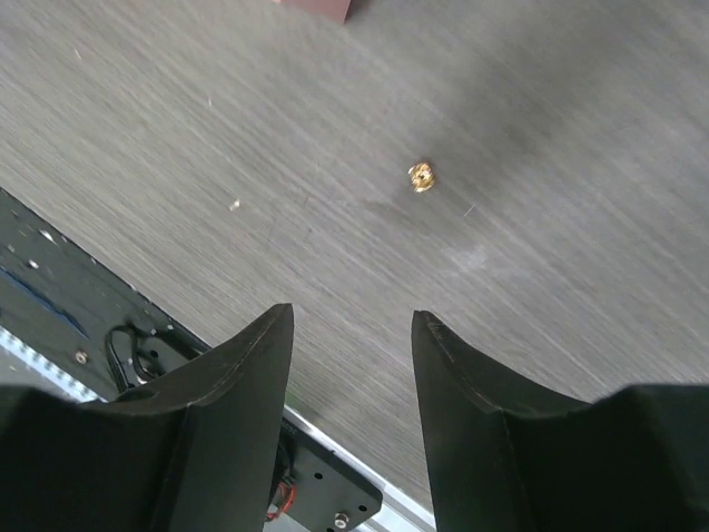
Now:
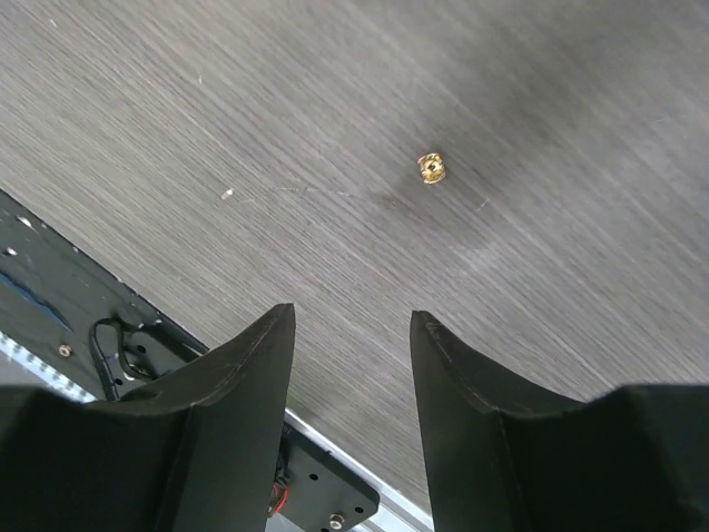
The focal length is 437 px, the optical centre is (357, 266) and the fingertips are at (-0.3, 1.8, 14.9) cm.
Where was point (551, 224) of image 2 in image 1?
[533, 226]
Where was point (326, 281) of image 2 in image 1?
[327, 284]
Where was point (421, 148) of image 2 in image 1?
[412, 159]
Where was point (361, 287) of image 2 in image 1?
[359, 290]
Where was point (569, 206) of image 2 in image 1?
[549, 209]
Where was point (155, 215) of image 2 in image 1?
[167, 226]
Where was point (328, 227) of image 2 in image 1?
[328, 234]
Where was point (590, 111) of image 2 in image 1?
[564, 123]
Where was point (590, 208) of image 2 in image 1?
[568, 211]
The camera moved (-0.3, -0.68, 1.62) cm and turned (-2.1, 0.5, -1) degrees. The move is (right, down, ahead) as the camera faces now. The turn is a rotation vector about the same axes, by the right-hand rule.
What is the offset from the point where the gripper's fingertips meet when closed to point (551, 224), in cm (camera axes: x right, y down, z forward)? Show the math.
Match in image 1: (533, 226)
Lens distortion: small
Corrected for the turn = (533, 226) rotated by (2.1, -0.5, 1) degrees = (530, 213)
Shift in x = 530 - 551 = -21 px
Pixels from centre = 530 - 357 = 173 px
Depth = (focal length * move right - pixels from centre * move ahead) / shift = (437 * (-0.3) - 173 * 1.62) / (-21) = (-131.1 - 280.26) / (-21) = -411.36 / (-21) = 19.6 cm
Right of the camera = (x - centre x) * depth / focal length = (551 - 357) * 19.6 / 437 = 8.7 cm
Down from the camera = (y - centre y) * depth / focal length = (224 - 266) * 19.6 / 437 = -1.9 cm
Offset = (right, down, depth) - fingertips = (8.7, -1.9, 19.6) - (-0.3, 1.8, 14.9) = (9.0, -3.7, 4.7) cm
Between the fingers? no
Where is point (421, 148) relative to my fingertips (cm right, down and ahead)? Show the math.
Match in image 1: (412, 159)
Lens distortion: small, but there's too little parallax to triangulate reliably
Estimated depth ≈ 19.2 cm
Right of the camera = (x - centre x) * depth / focal length = (421 - 357) * 19.2 / 437 = 2.8 cm
Down from the camera = (y - centre y) * depth / focal length = (148 - 266) * 19.2 / 437 = -5.2 cm
Offset = (right, down, depth) - fingertips = (2.8, -5.2, 19.2) - (-0.3, 1.8, 14.9) = (3.1, -7.0, 4.3) cm
Between the fingers? no
